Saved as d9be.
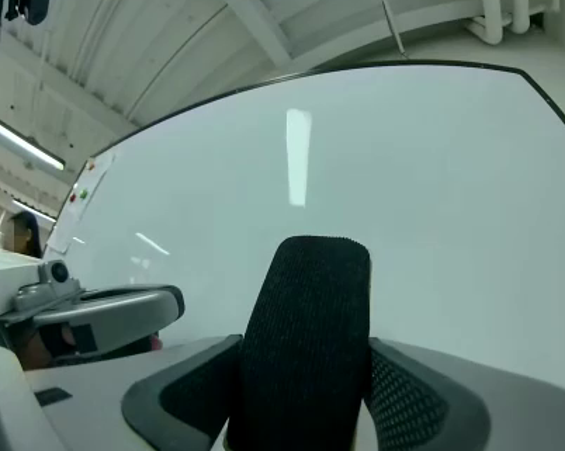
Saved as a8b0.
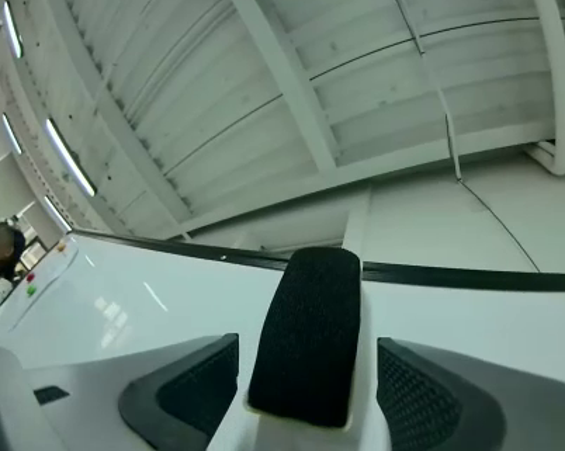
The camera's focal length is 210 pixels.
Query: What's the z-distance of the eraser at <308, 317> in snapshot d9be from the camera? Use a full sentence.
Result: Measured from the camera, the eraser at <308, 317> in snapshot d9be is 9.1 cm away.
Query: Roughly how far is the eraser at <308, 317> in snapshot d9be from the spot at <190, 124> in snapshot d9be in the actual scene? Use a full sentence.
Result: The real-world distance between the eraser at <308, 317> in snapshot d9be and the spot at <190, 124> in snapshot d9be is approximately 43.6 cm.
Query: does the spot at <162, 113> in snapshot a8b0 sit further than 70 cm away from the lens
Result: Yes
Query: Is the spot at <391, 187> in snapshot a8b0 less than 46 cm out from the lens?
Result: No
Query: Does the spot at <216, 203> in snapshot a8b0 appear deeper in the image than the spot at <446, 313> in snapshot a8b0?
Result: Yes
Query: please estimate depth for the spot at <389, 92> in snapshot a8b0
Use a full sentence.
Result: The spot at <389, 92> in snapshot a8b0 has a depth from the camera of 93.6 cm.
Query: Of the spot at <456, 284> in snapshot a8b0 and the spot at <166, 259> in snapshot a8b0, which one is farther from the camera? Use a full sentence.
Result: Ranking the spot at <166, 259> in snapshot a8b0 and the spot at <456, 284> in snapshot a8b0 by depth, the farther comes out as the spot at <166, 259> in snapshot a8b0.
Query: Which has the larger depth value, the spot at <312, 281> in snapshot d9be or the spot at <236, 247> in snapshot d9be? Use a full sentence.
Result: Between the spot at <312, 281> in snapshot d9be and the spot at <236, 247> in snapshot d9be, the one lying at greater depth is the spot at <236, 247> in snapshot d9be.
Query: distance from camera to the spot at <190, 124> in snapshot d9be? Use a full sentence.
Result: The spot at <190, 124> in snapshot d9be is at a depth of 39.3 cm.
